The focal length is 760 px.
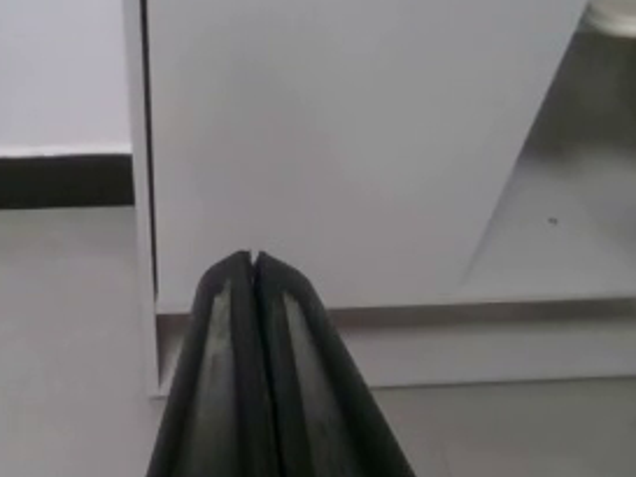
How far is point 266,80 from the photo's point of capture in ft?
1.391

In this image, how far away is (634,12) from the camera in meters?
0.470

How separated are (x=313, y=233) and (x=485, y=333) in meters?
0.266

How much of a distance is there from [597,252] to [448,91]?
0.825 feet

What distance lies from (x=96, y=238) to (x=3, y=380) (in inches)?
6.93

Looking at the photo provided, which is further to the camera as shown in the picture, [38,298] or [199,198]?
[38,298]

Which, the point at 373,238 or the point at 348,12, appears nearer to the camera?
the point at 348,12

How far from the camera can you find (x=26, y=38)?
2.085ft

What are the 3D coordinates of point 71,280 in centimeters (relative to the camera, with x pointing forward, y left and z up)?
(70.3, 23.8, -3.9)

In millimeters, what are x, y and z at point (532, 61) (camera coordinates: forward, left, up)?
(449, -113, 95)

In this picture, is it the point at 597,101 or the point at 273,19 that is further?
the point at 597,101

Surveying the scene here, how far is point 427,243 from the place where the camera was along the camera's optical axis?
54.9 cm

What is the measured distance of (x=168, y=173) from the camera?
1.496 feet

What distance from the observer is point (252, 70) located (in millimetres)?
418

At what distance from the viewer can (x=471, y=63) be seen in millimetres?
444

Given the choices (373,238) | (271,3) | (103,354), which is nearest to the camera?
(271,3)

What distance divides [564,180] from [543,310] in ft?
0.423

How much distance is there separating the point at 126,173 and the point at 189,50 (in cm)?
37.2

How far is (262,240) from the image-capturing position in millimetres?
515

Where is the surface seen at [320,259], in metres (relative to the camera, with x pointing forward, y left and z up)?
(0.542, 0.001, -0.015)

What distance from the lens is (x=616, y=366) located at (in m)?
0.737

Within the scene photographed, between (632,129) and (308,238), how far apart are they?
1.190 ft

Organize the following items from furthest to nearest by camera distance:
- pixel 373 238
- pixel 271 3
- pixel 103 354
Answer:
pixel 103 354
pixel 373 238
pixel 271 3
